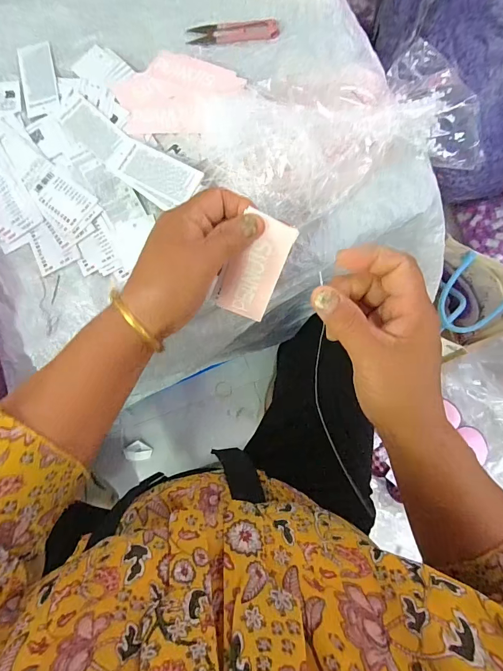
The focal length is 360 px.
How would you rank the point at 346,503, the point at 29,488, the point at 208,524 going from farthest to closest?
the point at 346,503 → the point at 208,524 → the point at 29,488

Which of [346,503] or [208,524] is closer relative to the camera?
[208,524]

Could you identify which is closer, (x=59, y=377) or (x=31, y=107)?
(x=59, y=377)

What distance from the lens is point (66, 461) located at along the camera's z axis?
0.258 m

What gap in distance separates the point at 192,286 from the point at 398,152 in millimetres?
268

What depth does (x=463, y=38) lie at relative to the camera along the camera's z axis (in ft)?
2.117

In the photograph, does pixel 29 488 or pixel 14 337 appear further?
pixel 14 337

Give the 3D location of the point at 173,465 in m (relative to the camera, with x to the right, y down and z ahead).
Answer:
(-0.180, 0.302, 0.845)

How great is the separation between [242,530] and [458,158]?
41.5 cm

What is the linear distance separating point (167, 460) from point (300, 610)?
0.698m

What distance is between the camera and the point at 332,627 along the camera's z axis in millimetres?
189

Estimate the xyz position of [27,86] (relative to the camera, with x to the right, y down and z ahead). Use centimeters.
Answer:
(-25.1, -27.8, 40.8)

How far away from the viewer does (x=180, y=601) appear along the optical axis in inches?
7.89

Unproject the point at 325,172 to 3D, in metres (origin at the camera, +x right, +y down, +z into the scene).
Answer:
(0.073, -0.162, 0.361)

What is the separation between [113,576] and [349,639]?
0.136 meters

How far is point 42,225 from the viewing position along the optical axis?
14.95 inches

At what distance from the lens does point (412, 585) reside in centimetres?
20.5

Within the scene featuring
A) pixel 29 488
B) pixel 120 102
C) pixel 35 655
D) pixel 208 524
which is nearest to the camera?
pixel 35 655

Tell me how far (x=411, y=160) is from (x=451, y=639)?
15.49 inches

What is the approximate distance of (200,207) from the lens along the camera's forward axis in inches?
10.66

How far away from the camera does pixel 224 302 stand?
1.104 feet

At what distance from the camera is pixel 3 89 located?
40.8 centimetres
